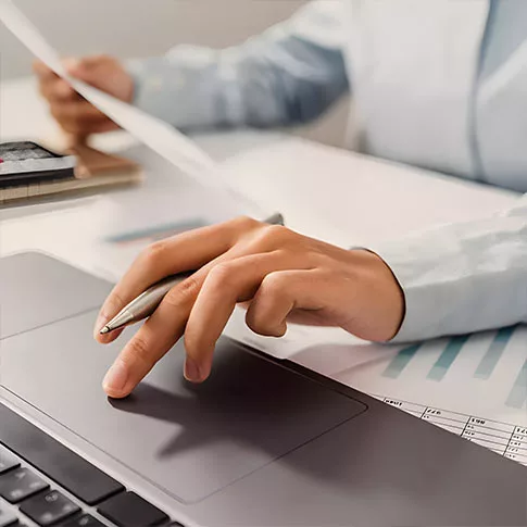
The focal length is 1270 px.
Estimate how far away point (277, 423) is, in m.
0.668
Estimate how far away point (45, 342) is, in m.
0.745
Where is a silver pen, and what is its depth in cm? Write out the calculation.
Pixel: (157, 295)
Edge pixels: (100, 331), (280, 214)
Apparent span = √((280 - 100)² + (331 - 214)²) = 215 px
Physical span ≈ 12.2 cm
Distance = focal length · physical span / apparent span = 1270 · 12.2 / 215 = 72.1 cm
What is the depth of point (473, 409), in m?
0.703
